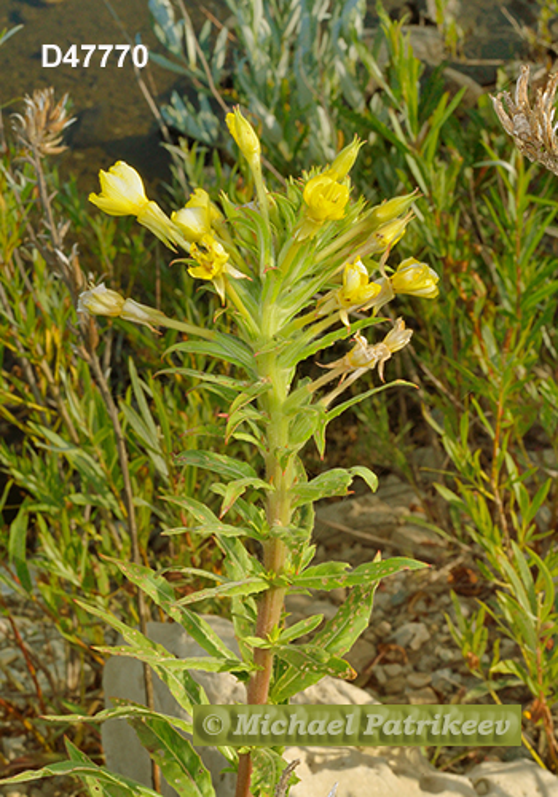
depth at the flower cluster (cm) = 46.6
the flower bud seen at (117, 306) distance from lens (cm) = 48.4
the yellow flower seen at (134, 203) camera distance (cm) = 46.9
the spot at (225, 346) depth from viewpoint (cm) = 47.3
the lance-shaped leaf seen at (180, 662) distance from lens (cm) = 48.2
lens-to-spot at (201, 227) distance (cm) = 45.3
